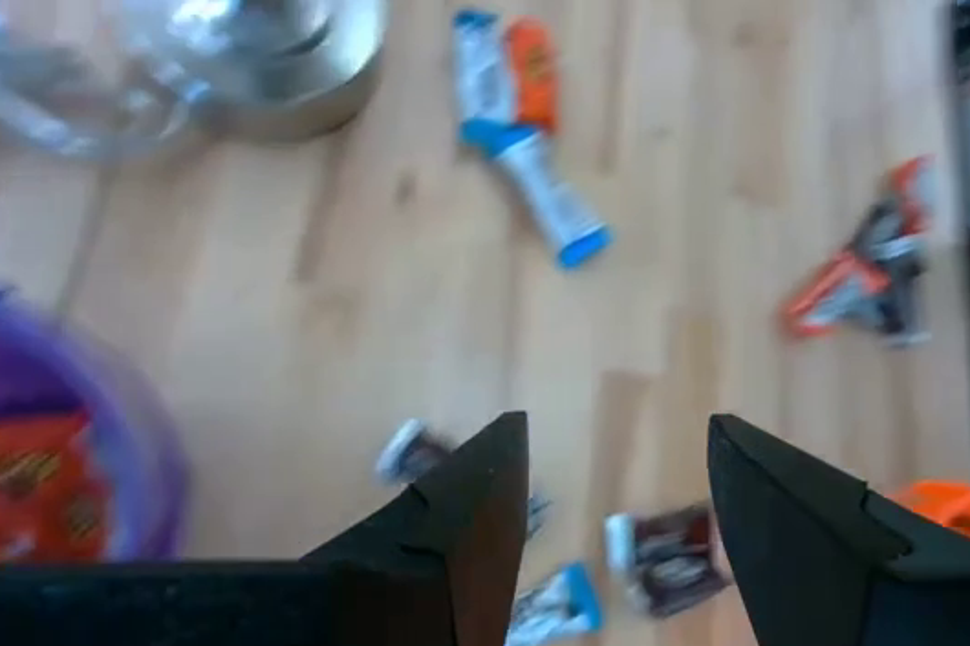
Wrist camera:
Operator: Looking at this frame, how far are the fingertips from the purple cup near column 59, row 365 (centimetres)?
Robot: 17.1 centimetres
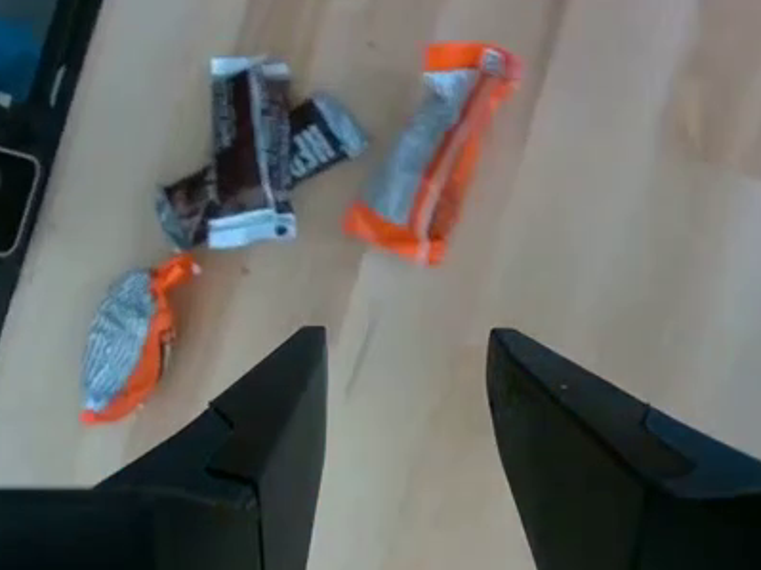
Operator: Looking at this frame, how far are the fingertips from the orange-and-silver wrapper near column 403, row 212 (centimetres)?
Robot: 12.3 centimetres
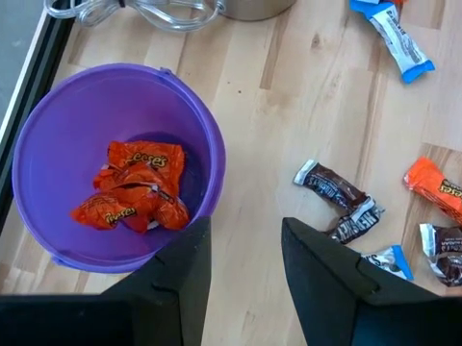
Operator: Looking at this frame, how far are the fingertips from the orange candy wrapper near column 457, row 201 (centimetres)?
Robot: 27.9 centimetres
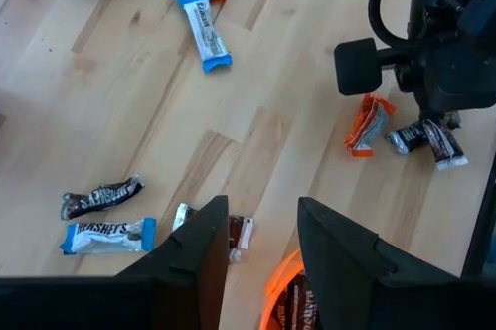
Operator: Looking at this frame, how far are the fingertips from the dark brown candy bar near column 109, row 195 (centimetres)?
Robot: 25.0 centimetres
